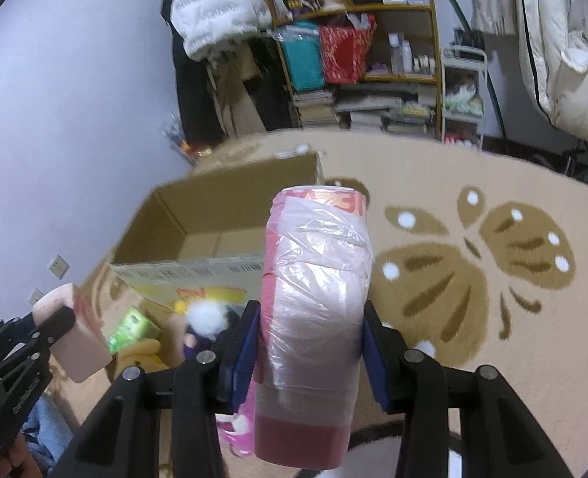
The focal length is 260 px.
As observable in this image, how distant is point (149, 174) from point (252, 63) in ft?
2.503

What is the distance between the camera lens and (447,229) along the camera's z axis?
300 mm

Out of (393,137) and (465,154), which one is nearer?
(465,154)

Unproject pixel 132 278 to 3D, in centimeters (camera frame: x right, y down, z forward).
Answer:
(-18.5, 4.4, 25.4)

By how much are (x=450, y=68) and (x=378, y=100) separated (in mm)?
386

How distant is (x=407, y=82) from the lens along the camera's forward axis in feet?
2.940

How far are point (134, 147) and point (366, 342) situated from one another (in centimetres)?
137.0

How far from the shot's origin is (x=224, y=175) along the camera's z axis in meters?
0.316

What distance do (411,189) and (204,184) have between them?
0.990 feet

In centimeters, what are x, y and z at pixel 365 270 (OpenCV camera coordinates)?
(3.1, 1.4, 11.0)

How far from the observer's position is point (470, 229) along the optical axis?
0.287 m

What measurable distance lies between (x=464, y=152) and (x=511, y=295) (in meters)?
0.319

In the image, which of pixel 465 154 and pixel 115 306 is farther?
pixel 465 154

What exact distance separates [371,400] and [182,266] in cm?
21.1

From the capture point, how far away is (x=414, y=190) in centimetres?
36.5

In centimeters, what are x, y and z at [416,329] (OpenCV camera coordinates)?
(12.4, 9.3, 23.2)

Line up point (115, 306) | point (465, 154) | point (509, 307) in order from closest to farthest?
point (509, 307)
point (115, 306)
point (465, 154)

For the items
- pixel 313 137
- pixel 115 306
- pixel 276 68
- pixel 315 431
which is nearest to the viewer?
pixel 315 431

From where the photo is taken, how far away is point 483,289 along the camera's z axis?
23.2cm

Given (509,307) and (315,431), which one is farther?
(509,307)

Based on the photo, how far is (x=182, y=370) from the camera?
68 mm

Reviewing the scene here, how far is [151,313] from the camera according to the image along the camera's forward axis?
0.327 m

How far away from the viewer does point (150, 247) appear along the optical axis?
0.323 m
